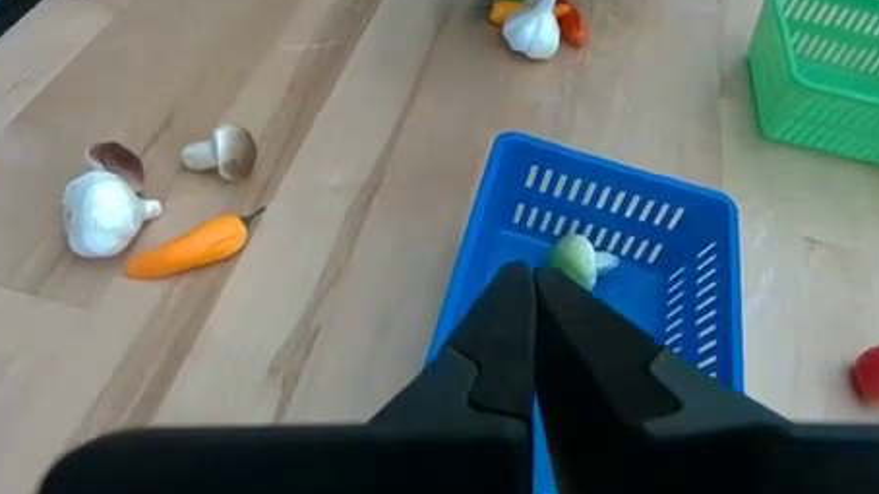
[request] Suppose this photo were printed on window glass so it reads correctly from indoors. Seen from indoors, is the orange carrot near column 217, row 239 to the left or right of the garlic bulb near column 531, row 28?
[reply] left
[request] Which direction, left or right, should a viewer glance to move from the garlic bulb over to the mushroom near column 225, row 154 in this picture?
[reply] left
